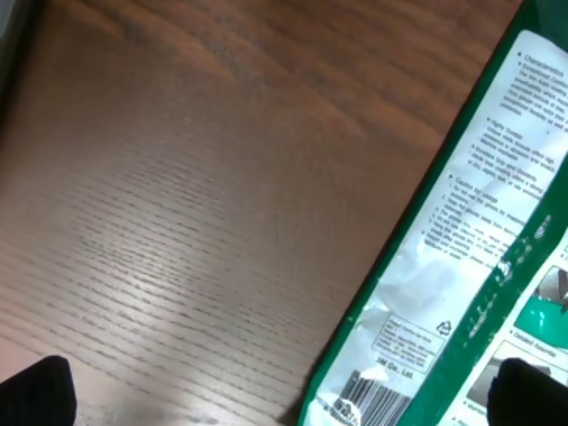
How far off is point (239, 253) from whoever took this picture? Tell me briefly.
Close to 0.272 m.
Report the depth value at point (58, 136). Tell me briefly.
It's roughly 0.254 m from the lens.
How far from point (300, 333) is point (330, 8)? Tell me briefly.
~0.172 m
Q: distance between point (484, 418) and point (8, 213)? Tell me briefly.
It's about 0.280 m.
